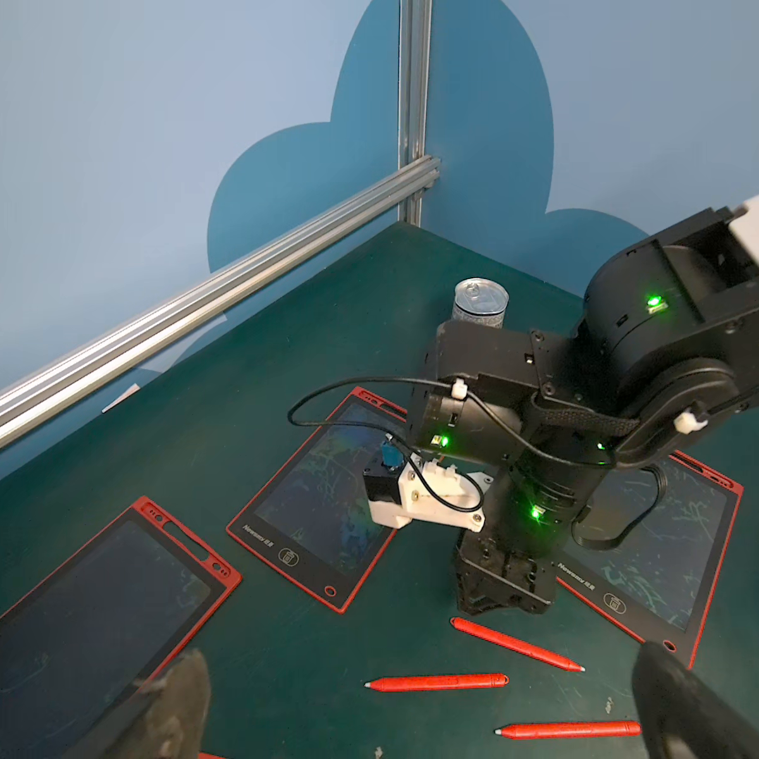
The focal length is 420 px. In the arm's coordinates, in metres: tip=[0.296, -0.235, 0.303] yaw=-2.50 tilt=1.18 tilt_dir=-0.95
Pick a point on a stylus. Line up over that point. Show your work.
Stylus: pixel (480, 630)
Where the gripper would land: below the image
Gap right in the image ≈ 0.065 m
Gap up in the image ≈ 0.084 m
Image right, in the arm's axes = (cos(yaw), sin(yaw)) = (cos(-2.50), sin(-2.50)) = (-0.801, -0.598)
Image up, in the arm's axes = (-sin(yaw), cos(yaw)) = (0.598, -0.801)
Move = gap right × image right + gap up × image up = 0.065 × (-0.801, -0.598) + 0.084 × (0.598, -0.801) = (-0.002, -0.106) m
Target = tip + move = (0.296, -0.235) + (-0.002, -0.106) = (0.294, -0.341) m
Length of the move = √((-0.002)² + (-0.106)²) = 0.106 m
Lined up before moving (within 0.02 m)? 0.106 ≥ 0.02, so no
